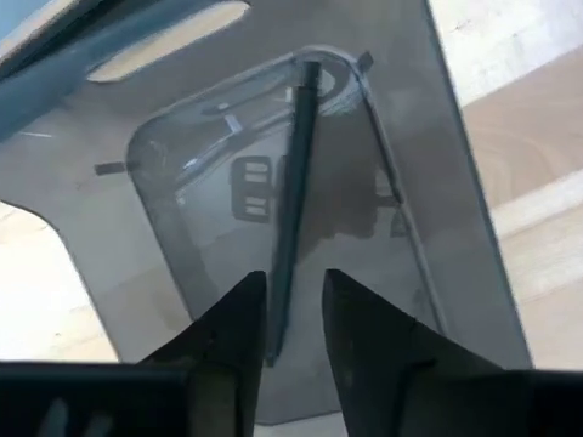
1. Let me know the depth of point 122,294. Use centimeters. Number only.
20.7
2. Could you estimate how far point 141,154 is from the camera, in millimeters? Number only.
190
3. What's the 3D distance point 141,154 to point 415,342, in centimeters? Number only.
16.4
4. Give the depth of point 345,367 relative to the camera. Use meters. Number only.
0.085
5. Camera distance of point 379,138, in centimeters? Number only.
18.1
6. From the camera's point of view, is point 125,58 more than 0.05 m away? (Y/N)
Y
